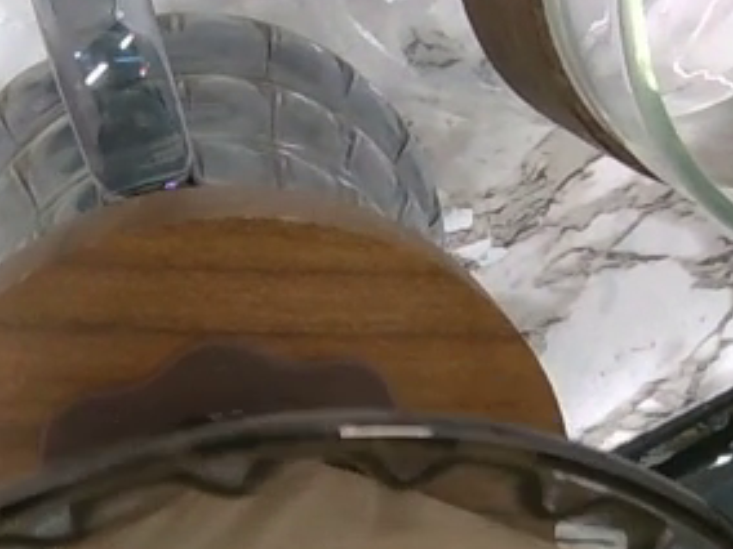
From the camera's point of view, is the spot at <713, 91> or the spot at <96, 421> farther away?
the spot at <713, 91>
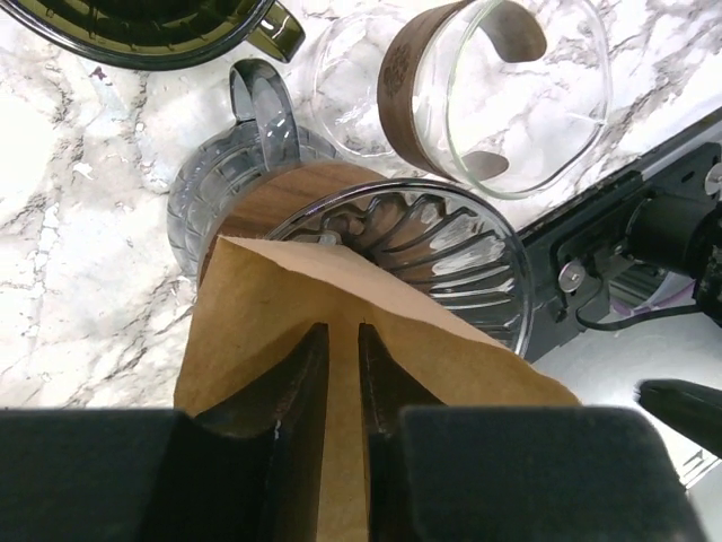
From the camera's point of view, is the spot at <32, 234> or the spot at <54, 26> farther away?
the spot at <32, 234>
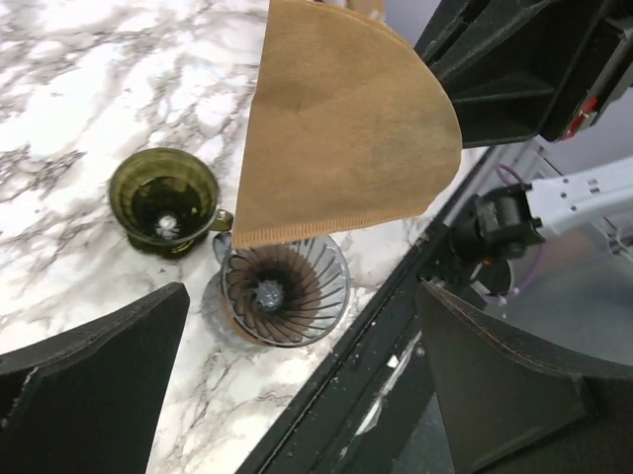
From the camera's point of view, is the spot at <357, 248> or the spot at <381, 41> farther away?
the spot at <357, 248>
